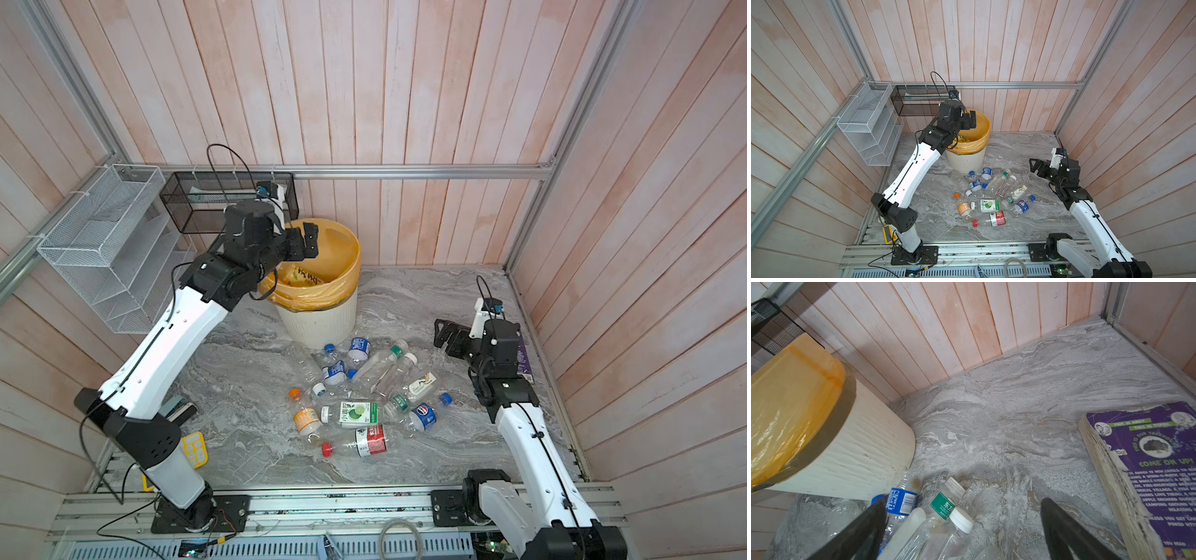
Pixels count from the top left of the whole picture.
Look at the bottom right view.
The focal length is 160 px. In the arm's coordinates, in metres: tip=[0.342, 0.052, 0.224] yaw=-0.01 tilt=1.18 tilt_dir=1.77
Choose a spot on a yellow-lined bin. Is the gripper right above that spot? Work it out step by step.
Yellow-lined bin: pixel (866, 450)
Spot straight below the gripper: (1020, 531)
Error right in the picture ≈ -0.248 m
Error up in the picture ≈ 0.126 m
Picture right, in the arm's axes = (cos(yaw), sin(yaw)) = (cos(-0.01), sin(-0.01)) = (1.000, -0.010)
Picture up, in the arm's axes = (-sin(yaw), cos(yaw)) = (0.010, 1.000)
Move = error right * picture right + error up * picture up = -0.248 * (1.000, -0.010) + 0.126 * (0.010, 1.000) = (-0.247, 0.128) m
Goal = tip + move = (0.342, 0.052) + (-0.247, 0.128) = (0.095, 0.180) m
Length of the move = sqrt((-0.247)^2 + 0.128^2) = 0.278 m
Lined up (within 0.02 m)? 0.278 >= 0.02, so no
